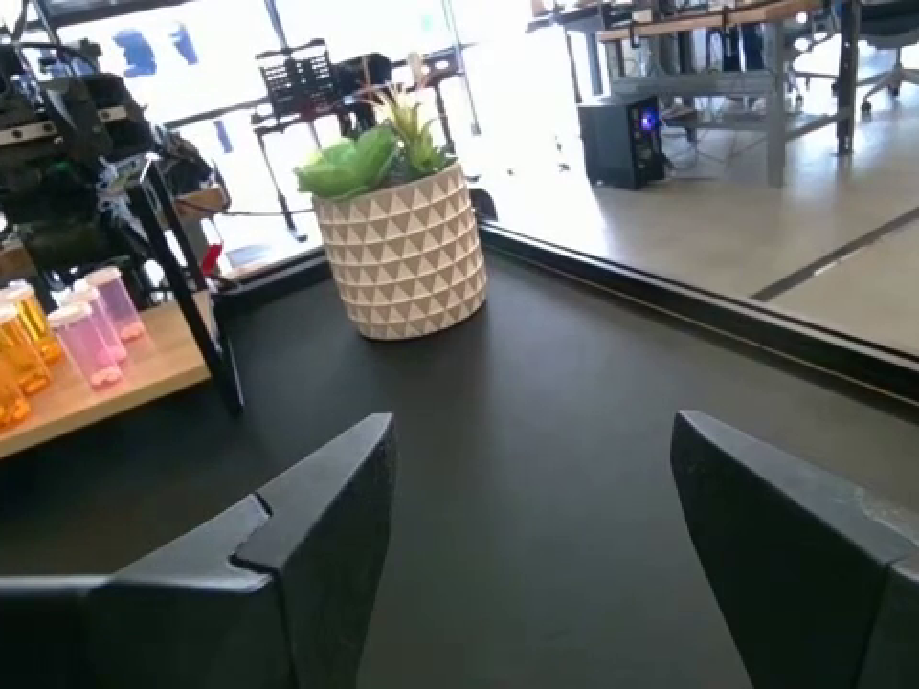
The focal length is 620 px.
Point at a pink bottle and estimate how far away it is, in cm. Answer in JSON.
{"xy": [69, 318], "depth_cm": 43.8}
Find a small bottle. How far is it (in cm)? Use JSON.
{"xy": [104, 278], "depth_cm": 49.9}
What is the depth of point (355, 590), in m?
0.08
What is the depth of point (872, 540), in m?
0.06
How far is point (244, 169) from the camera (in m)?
3.54
